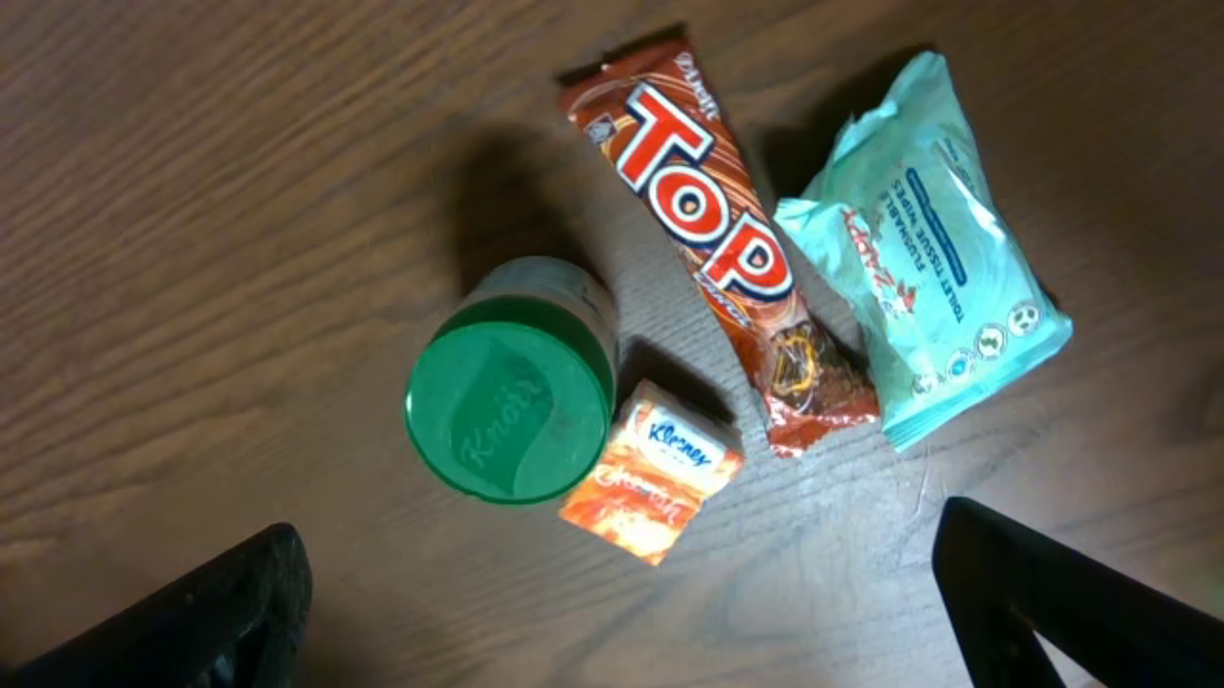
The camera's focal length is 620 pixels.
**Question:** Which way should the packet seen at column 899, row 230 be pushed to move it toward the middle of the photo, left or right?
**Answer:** left

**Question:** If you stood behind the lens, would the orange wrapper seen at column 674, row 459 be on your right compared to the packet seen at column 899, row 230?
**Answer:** no

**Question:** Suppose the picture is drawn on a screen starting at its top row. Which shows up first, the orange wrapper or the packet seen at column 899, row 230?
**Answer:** the packet

